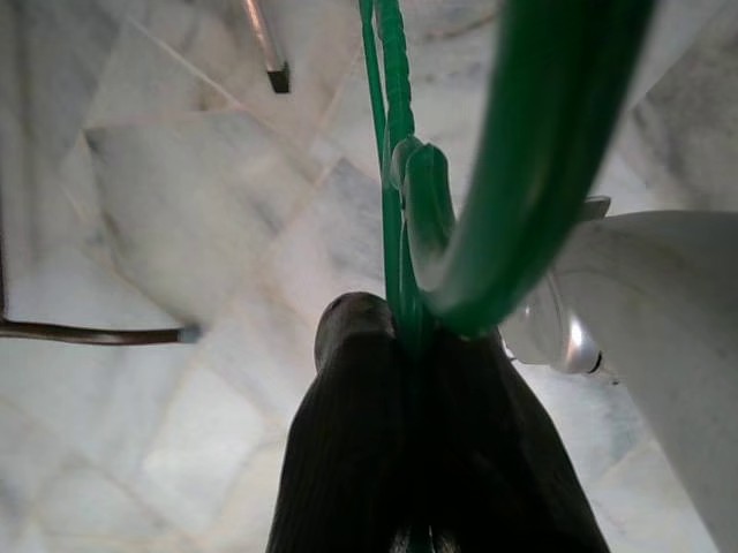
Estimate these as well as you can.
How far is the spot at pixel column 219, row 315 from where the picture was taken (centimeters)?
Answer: 70.4 centimeters
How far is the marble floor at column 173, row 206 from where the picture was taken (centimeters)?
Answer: 70.6 centimeters
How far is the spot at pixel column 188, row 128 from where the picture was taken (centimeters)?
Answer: 67.1 centimeters
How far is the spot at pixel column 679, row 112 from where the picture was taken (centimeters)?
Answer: 57.1 centimeters
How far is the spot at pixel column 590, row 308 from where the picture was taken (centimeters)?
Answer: 23.6 centimeters
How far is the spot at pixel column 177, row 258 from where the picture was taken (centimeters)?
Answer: 71.4 centimeters
